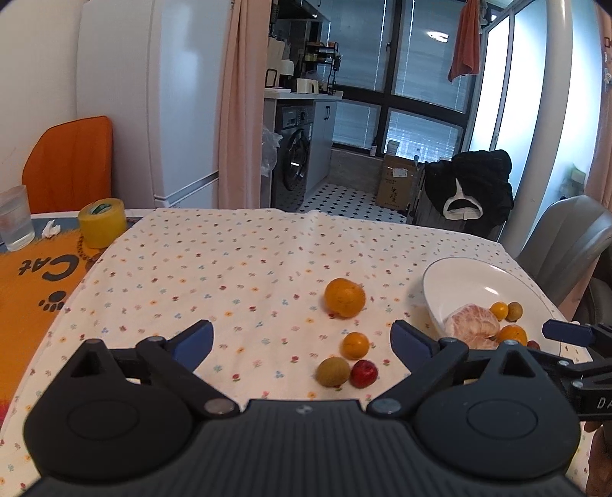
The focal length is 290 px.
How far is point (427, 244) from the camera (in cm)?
46.6
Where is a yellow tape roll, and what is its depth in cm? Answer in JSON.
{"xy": [102, 223], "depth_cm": 34.5}
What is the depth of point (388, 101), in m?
2.366
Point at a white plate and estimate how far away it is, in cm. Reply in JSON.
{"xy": [459, 279], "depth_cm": 34.4}
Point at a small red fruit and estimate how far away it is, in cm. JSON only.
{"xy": [364, 374], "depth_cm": 22.5}
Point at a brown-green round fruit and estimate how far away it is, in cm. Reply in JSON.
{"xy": [333, 371], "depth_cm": 22.4}
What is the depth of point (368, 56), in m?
2.222
